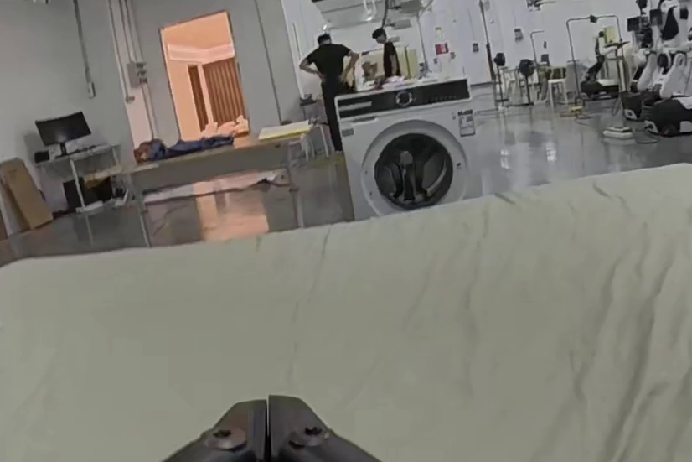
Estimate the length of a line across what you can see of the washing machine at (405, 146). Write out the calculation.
Real size ≈ 59.9 cm
Endpoints: (343, 156), (476, 135)
Size in the image = √((476 − 343)² + (156 − 135)²) = 135 px
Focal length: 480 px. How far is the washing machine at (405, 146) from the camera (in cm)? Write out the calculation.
Distance from the camera = focal length × real size / size in the image = 480 × 59.9 / 135 = 213.0 cm
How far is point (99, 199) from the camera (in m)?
6.169
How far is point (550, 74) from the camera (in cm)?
691.5
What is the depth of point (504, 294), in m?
0.612
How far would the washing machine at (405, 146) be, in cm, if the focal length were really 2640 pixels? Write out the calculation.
Distance from the camera = focal length × real size / size in the image = 2640 × 59.9 / 135 = 1171.4 cm
